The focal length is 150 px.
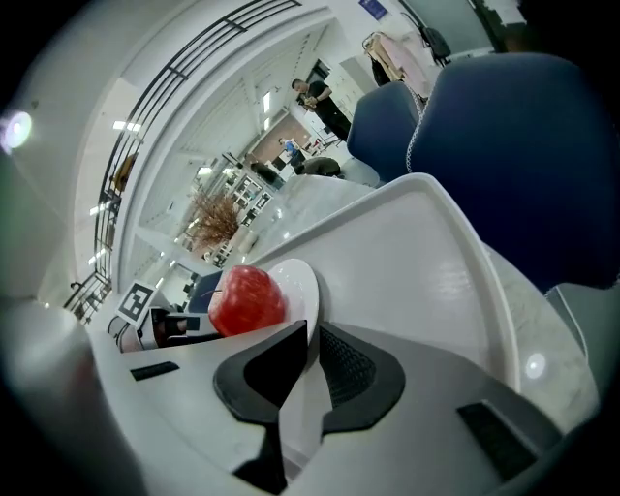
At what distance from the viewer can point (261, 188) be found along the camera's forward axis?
7.229ft

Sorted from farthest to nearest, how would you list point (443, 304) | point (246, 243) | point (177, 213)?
point (177, 213) > point (246, 243) > point (443, 304)

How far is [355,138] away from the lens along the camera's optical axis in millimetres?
511

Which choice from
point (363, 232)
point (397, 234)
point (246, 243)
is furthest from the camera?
point (246, 243)

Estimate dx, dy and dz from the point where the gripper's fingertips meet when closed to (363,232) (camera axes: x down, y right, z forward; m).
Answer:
(-0.073, 0.059, 0.040)

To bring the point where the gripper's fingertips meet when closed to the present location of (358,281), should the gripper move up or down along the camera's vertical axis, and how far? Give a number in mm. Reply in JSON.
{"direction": "up", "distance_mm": 27}

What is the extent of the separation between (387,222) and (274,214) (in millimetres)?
474

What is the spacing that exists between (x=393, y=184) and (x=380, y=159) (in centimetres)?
47.2

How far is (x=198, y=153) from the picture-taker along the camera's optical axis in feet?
8.022

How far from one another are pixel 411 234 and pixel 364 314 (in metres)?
0.074

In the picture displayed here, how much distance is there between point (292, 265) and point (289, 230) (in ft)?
0.587

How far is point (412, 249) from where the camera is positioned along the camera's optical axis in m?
0.101

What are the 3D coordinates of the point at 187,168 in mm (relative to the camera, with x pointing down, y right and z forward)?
(-1940, -2898, 2519)

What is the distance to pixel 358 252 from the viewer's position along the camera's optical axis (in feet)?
0.456

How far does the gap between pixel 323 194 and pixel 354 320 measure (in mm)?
286

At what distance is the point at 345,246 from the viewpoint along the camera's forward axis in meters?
0.156

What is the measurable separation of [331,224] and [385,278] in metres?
0.099

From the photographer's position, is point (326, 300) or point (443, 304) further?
point (326, 300)

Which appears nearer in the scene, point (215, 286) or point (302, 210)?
point (302, 210)

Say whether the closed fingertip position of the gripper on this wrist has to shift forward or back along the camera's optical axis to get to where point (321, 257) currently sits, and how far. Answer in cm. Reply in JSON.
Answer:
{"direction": "forward", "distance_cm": 6.9}

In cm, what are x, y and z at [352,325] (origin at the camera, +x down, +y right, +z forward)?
(5.7, 3.1, 10.6)

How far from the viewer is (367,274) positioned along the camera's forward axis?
12.0 cm

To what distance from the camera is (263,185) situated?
2.146 m

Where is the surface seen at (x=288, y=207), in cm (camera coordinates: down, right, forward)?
(-14.3, -8.0, 46.3)

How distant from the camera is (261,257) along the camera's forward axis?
0.285 meters

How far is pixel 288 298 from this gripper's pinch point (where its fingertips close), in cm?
6.8

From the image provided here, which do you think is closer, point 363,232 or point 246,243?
point 363,232
